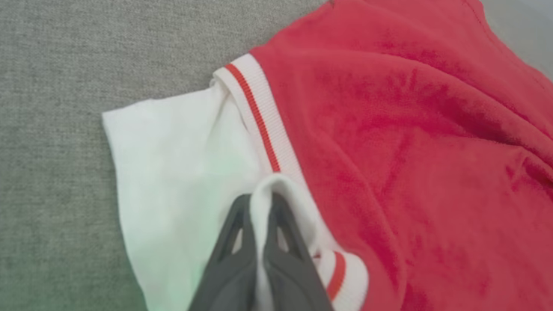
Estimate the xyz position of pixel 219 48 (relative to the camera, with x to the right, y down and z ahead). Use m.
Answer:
(-0.026, -0.048, 0.167)

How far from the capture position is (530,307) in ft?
0.60

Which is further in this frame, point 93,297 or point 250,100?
point 250,100

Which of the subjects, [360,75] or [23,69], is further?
[360,75]

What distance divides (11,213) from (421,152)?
0.595 ft

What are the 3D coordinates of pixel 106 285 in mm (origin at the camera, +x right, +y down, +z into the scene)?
(-52, 40, 108)

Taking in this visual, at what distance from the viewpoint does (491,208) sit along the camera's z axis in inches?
8.02

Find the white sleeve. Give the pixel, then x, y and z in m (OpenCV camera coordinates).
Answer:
(169, 183), at (-0.037, 0.010, 0.126)

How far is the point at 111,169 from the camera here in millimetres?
122

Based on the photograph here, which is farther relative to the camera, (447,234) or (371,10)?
(371,10)

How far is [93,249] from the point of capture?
11.0 centimetres

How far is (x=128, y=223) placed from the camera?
116 mm

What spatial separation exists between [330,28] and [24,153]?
15.3 centimetres

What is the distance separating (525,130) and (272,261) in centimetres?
21.6

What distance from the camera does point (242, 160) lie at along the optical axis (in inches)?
5.34

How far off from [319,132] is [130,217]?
8.5cm

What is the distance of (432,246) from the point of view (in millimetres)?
172

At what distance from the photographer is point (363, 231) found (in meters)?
0.15
